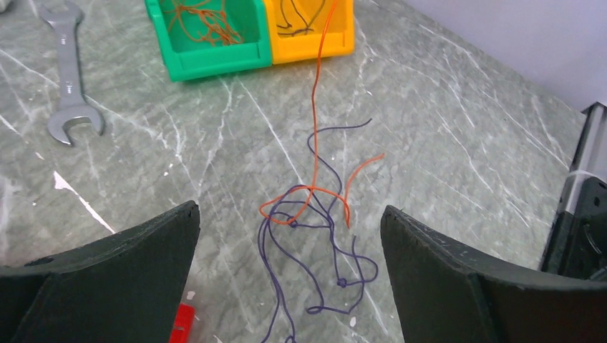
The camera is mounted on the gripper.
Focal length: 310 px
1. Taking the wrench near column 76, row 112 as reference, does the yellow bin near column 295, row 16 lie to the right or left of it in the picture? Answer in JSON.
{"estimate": "right"}
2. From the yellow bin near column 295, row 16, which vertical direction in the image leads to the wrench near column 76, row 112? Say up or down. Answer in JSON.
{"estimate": "down"}
